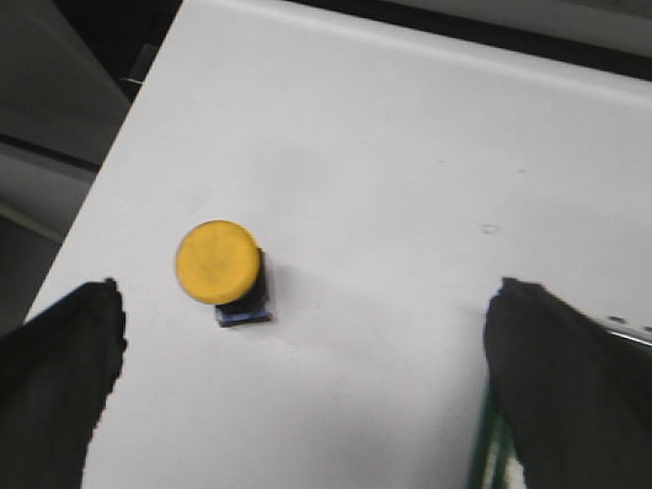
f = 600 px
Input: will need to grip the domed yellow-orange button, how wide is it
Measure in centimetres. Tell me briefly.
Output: Looks like 3.7 centimeters.
